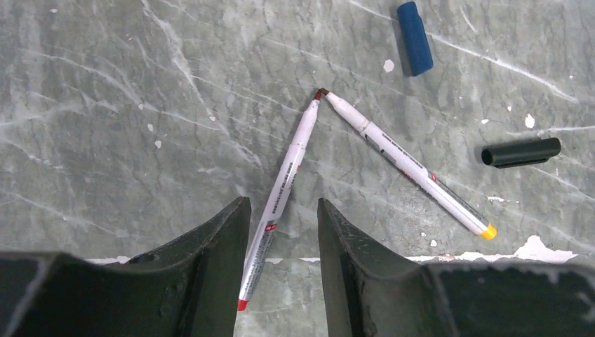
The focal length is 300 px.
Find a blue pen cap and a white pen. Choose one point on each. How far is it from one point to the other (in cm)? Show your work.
Blue pen cap: at (410, 19), depth: about 17.4 cm
White pen: at (397, 156), depth: about 17.4 cm
Difference across the image: about 7.9 cm
Depth difference = 17.4 - 17.4 = 0.0 cm
Straight-line distance = sqrt(difference across the image^2 + depth difference^2) = sqrt(7.9^2 + 0.0^2) = 7.9 cm
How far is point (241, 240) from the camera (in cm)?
12.0
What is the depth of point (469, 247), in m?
0.186
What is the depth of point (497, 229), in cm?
18.6
